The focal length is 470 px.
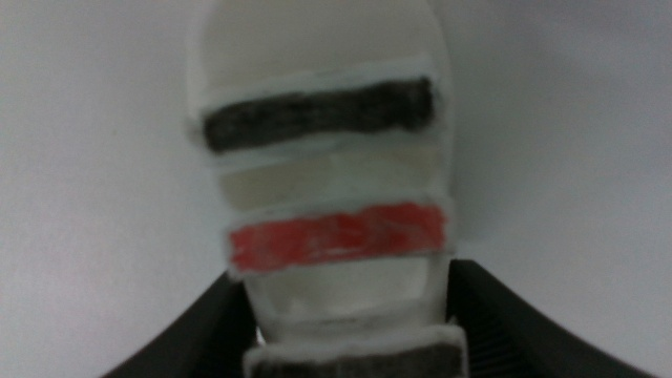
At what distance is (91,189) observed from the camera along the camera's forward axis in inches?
4.93

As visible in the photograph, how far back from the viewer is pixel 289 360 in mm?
84

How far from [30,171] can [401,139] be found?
98mm

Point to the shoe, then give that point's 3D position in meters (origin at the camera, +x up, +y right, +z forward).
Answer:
(327, 200), at (-0.002, -0.002, 0.084)

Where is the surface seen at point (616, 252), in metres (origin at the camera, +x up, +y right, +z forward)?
(-0.019, 0.081, 0.137)

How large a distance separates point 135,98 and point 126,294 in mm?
62

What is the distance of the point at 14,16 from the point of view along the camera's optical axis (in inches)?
4.12

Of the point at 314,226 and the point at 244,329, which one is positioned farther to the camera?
the point at 244,329

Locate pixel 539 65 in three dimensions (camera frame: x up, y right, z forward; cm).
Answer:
(2.9, 4.8, 11.2)

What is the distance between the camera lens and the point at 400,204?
83mm

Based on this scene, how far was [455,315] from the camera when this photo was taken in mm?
111

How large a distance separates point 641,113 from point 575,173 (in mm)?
21

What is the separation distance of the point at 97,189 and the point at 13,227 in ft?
0.09

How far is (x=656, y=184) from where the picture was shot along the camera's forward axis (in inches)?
5.01

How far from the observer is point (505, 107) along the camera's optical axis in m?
0.12

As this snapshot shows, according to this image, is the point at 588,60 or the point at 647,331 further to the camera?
the point at 647,331

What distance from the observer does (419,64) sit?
3.23 inches

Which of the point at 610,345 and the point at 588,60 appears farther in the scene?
the point at 588,60
